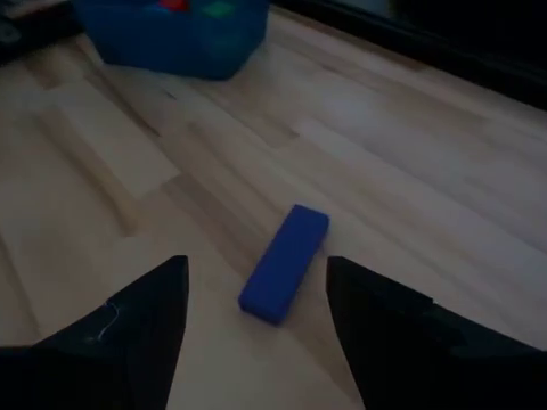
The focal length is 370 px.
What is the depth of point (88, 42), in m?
0.453
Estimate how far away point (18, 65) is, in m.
0.434
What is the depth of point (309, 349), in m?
0.192
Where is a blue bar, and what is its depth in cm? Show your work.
Location: (285, 261)
Opposite edges: (264, 252), (305, 273)
Size in pixels = √((305 - 264)² + (273 - 252)²) = 46 px
Actual size ≈ 2.5 cm
Depth = focal length · actual size / size in pixels = 370 · 2.5 / 46 = 20.1 cm
